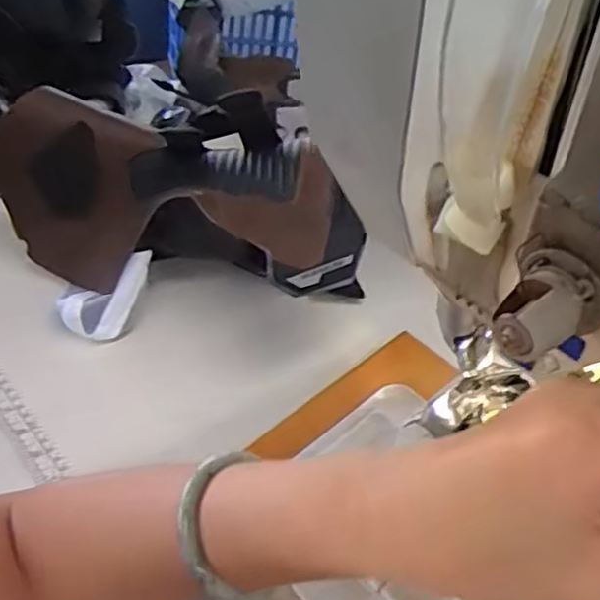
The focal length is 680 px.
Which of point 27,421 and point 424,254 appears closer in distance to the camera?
point 424,254

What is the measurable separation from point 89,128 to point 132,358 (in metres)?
0.205

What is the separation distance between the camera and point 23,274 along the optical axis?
0.655m

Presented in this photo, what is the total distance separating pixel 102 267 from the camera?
2.095ft

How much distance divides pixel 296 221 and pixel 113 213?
16.4 cm

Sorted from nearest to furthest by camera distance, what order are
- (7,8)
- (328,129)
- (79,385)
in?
1. (328,129)
2. (79,385)
3. (7,8)

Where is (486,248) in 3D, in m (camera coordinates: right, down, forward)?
(0.064, -0.018, 0.232)

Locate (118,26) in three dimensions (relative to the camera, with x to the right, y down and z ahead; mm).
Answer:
(-295, -447, 1118)

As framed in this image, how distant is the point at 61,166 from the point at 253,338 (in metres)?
0.228

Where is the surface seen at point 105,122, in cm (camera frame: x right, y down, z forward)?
(-17.1, -15.6, 60.7)

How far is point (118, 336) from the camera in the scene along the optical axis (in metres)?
0.615

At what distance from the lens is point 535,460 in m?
0.177

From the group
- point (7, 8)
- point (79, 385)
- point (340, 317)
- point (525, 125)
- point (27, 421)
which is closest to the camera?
point (525, 125)

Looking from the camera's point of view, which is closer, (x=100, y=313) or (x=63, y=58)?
(x=100, y=313)

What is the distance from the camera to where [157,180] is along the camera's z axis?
613mm

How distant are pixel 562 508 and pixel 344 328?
48.5cm

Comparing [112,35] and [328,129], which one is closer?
[328,129]

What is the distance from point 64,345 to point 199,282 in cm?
14.5

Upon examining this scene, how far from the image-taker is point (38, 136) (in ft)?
1.987

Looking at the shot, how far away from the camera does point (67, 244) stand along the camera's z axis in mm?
629

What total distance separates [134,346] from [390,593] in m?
0.307

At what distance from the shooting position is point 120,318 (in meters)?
0.603

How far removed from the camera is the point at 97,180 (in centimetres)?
61.5
